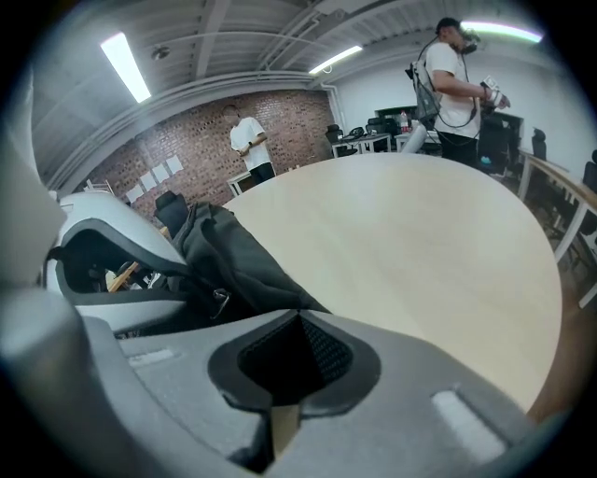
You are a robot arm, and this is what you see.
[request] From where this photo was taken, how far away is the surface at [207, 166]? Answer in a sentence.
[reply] The surface at [207, 166] is at a depth of 84.5 in.
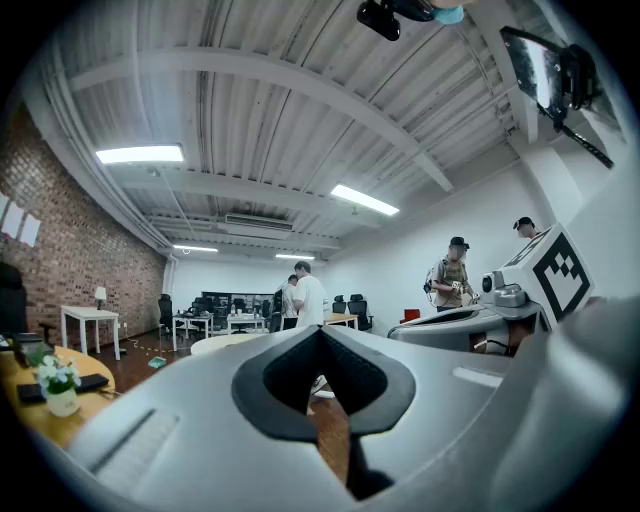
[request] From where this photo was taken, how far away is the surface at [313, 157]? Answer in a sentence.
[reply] The surface at [313, 157] is at a depth of 73.9 in.
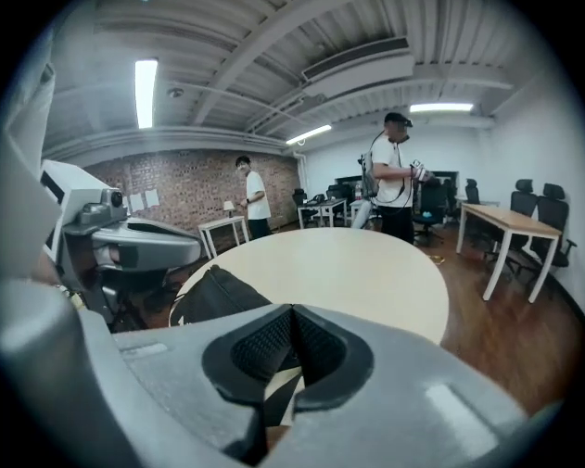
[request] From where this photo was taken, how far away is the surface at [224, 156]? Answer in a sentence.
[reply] The surface at [224, 156] is at a depth of 110.5 in.
